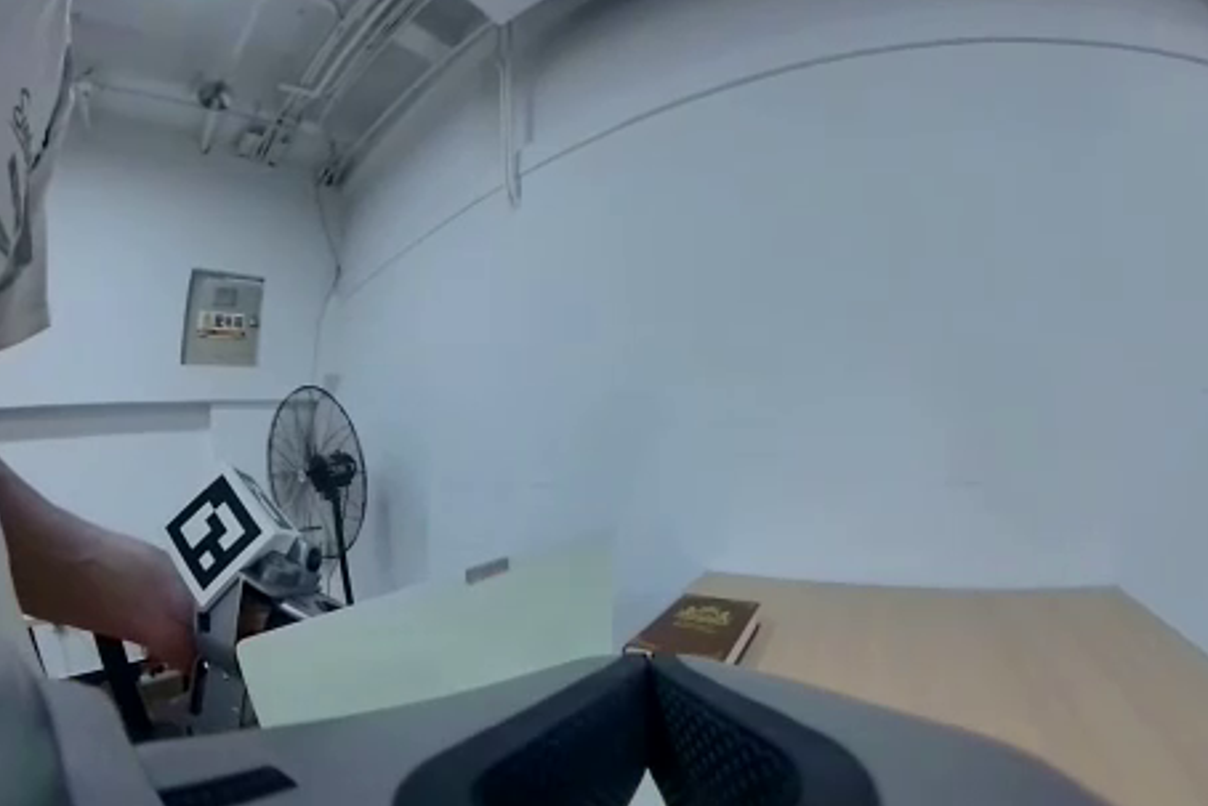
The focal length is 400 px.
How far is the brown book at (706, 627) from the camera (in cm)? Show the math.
Real span ≈ 17.1 cm
Edge pixels: (649, 622), (753, 631)
Span in the image = √((753 - 649)² + (631 - 622)²) = 104 px
Depth = focal length × real span / span in the image = 400 × 17.1 / 104 = 65.8 cm
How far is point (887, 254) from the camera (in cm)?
78.2
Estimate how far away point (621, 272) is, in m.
1.109
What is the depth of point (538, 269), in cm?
125.3
